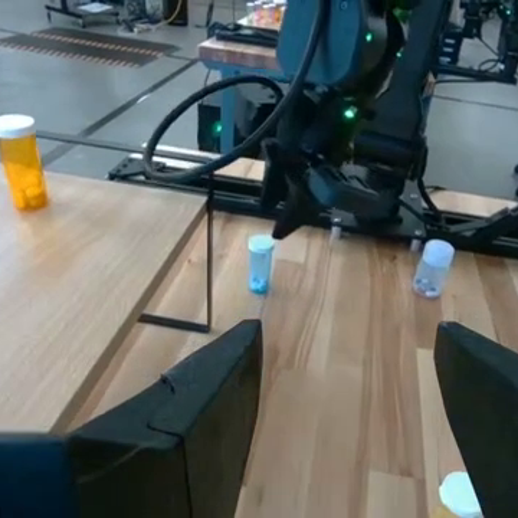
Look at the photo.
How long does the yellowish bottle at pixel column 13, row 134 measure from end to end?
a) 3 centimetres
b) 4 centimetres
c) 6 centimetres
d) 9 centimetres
c
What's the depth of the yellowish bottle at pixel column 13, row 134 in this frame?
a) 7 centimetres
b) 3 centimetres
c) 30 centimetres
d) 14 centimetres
c
